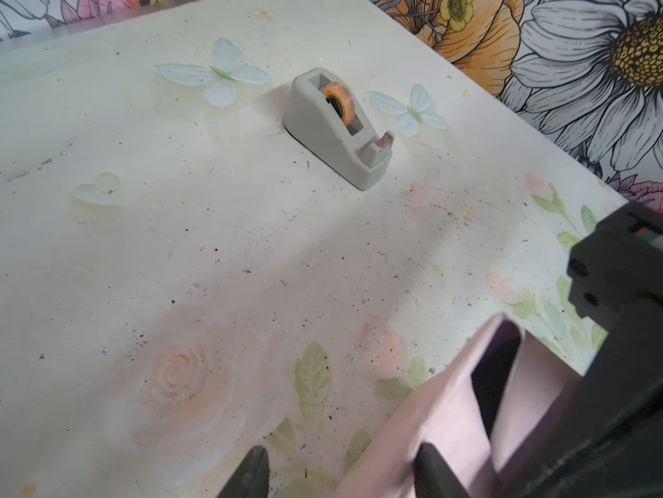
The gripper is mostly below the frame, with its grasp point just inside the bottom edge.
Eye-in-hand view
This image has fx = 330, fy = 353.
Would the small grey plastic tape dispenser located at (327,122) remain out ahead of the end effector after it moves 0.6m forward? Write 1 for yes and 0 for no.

0

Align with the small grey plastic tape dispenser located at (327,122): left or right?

left

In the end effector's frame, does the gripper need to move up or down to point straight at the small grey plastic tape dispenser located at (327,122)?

up

